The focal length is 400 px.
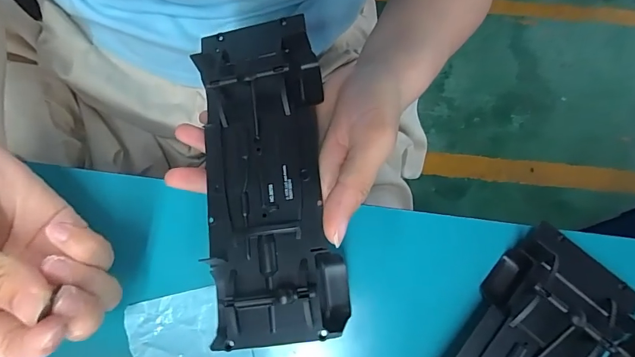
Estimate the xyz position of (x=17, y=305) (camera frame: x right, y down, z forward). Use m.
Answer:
(-0.125, 0.053, 0.170)

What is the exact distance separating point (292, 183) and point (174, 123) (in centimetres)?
22.3

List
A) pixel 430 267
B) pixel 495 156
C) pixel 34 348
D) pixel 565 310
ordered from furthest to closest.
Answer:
pixel 495 156
pixel 430 267
pixel 565 310
pixel 34 348

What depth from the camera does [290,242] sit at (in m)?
0.220

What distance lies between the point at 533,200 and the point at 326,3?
1.125m

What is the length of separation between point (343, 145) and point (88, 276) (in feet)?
0.462

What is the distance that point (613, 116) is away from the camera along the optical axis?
1.073 meters

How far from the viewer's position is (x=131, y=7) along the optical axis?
35.0cm

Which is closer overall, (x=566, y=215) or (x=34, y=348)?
(x=34, y=348)

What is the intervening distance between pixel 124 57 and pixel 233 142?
22.1 centimetres

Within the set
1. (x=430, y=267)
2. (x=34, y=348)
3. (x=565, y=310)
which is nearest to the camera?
(x=34, y=348)

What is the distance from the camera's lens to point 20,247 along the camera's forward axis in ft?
0.665

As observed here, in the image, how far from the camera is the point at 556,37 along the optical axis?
1.196m

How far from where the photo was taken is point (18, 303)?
0.170 metres

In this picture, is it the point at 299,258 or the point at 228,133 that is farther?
the point at 228,133

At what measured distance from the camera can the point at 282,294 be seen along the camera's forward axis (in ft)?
0.671

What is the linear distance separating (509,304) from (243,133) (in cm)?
18.6

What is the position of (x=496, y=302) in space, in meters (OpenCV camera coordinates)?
(0.106, 0.074, 0.235)

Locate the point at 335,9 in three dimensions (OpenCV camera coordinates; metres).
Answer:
(0.019, -0.173, 0.408)

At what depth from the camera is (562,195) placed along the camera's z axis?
122.4cm

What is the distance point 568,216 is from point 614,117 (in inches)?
11.95

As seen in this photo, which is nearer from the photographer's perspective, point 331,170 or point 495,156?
point 331,170

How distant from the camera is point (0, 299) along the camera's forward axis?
0.171 metres
